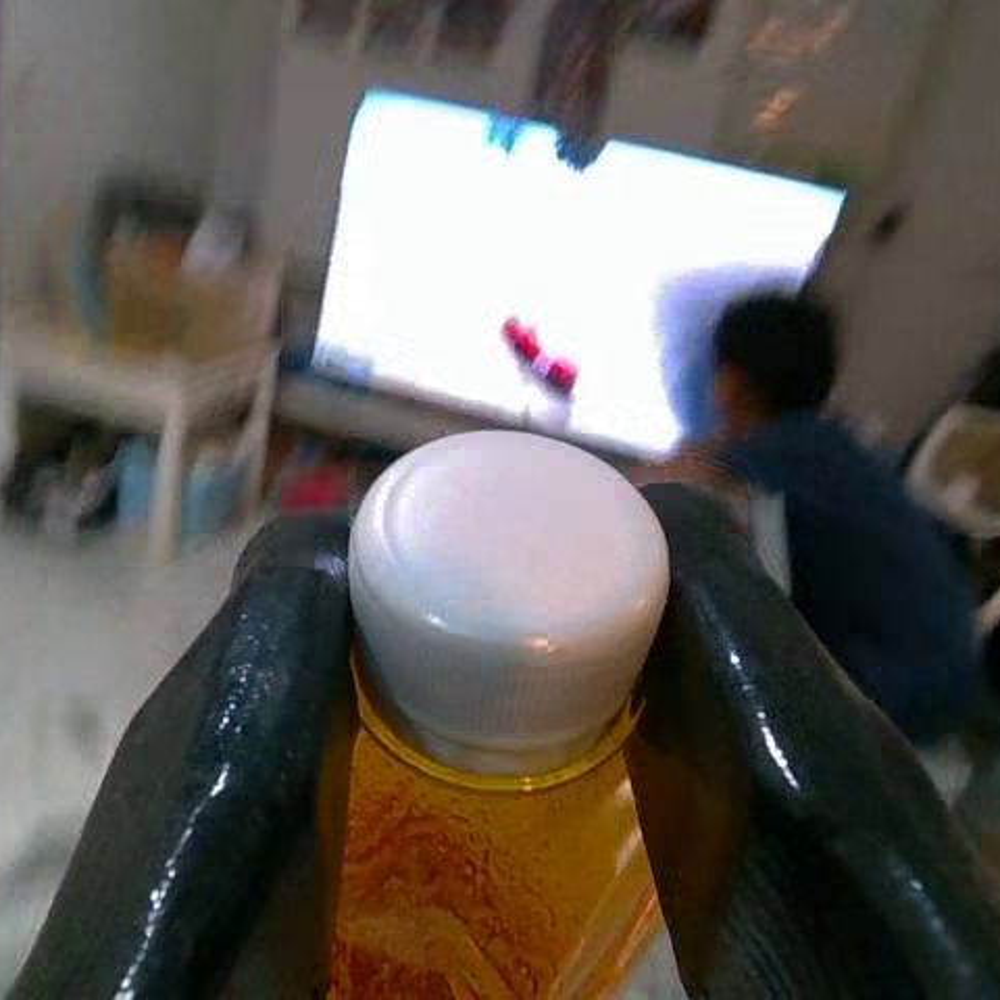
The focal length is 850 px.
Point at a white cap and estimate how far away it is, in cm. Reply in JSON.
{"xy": [509, 561], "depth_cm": 7.0}
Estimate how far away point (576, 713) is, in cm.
6.9
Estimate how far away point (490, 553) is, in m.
0.070
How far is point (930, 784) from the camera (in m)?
0.060
